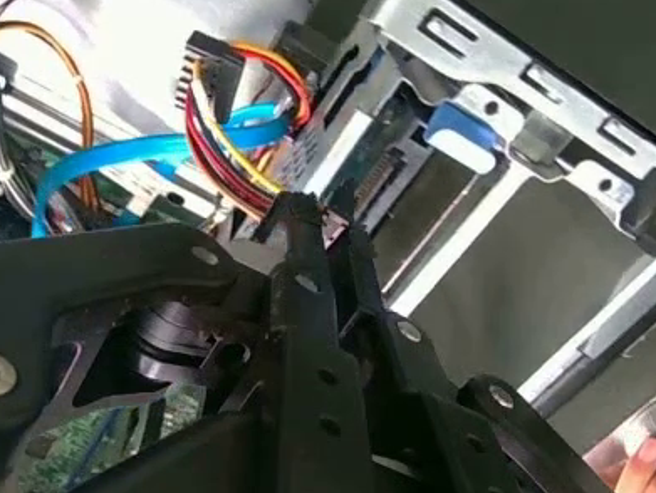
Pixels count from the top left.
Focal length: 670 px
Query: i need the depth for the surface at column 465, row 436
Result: 9.4 cm.
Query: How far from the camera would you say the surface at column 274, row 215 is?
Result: 14.4 cm.
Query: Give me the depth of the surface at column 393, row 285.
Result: 18.5 cm.
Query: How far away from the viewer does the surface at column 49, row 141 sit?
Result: 30.8 cm.
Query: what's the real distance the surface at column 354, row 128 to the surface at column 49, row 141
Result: 19.8 cm.
